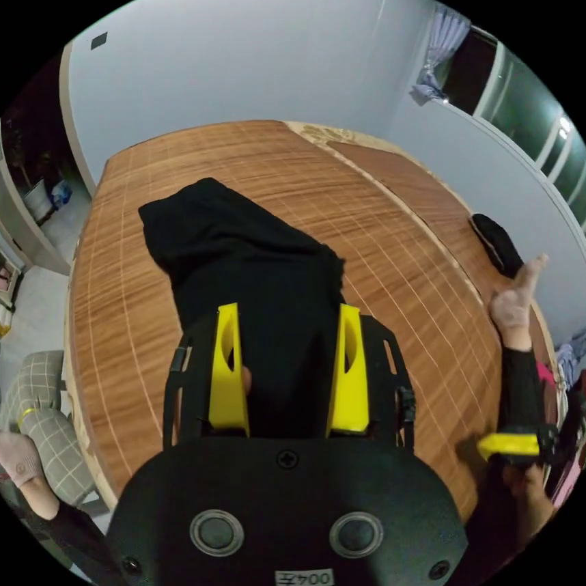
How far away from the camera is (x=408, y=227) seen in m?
0.425

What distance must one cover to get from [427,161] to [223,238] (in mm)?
1446

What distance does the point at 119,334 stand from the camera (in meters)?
0.184

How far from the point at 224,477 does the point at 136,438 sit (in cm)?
21.4

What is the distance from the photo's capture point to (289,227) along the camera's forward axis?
32.1 cm

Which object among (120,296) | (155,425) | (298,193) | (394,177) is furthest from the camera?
(394,177)

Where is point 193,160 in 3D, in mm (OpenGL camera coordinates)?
(-272, 378, -426)

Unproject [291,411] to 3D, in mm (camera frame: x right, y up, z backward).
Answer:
(-1, -125, -181)

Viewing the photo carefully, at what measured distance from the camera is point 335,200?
40.8 cm

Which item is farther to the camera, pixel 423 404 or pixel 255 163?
pixel 255 163

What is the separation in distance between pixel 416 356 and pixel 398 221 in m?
0.333

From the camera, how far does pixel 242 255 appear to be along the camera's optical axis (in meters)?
0.270

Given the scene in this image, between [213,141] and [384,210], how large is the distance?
0.592 metres

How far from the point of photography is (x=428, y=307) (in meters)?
0.308

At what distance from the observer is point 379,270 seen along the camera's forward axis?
32.2 cm

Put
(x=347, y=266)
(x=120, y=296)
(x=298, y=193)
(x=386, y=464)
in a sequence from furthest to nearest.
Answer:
(x=298, y=193)
(x=347, y=266)
(x=120, y=296)
(x=386, y=464)

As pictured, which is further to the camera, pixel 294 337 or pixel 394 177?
pixel 394 177

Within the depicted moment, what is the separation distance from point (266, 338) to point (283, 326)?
1.00 inches

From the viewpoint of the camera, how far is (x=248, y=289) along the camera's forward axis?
9.69 inches

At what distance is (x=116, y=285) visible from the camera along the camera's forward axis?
0.703ft

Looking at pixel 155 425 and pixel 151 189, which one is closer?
pixel 155 425

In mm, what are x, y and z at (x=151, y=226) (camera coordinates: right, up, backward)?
(-248, 123, -276)

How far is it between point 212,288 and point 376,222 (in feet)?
1.198
